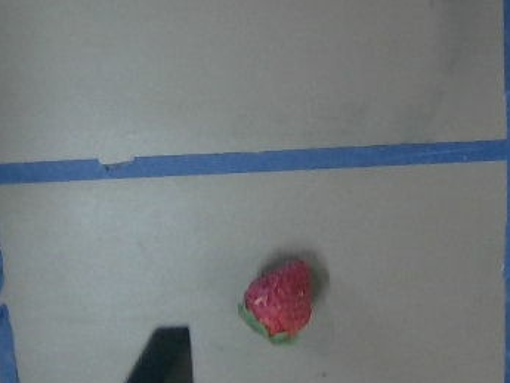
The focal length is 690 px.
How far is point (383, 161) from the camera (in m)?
0.31
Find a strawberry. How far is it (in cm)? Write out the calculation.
Position in the image: (278, 300)
Endpoints: (256, 329), (309, 270)
Size in pixels = √((309 - 256)² + (329 - 270)²) = 79 px
Physical size ≈ 3.5 cm
Depth = focal length × physical size / size in pixels = 690 × 3.5 / 79 = 30.6 cm
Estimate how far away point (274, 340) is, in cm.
29.8
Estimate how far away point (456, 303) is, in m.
0.32
